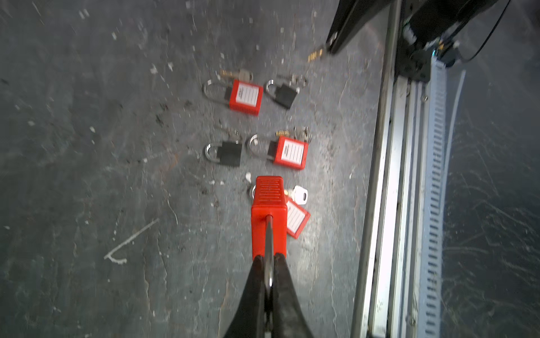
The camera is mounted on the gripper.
the red padlock at (242, 97) physical width (centimeters): 4.0
the small black padlock at (229, 149) longest dimension (centimeters): 5.5
the red padlock at (242, 97) depth from viewpoint (centimeters): 27.8
the red padlock at (242, 97) actual length (centimeters): 9.5
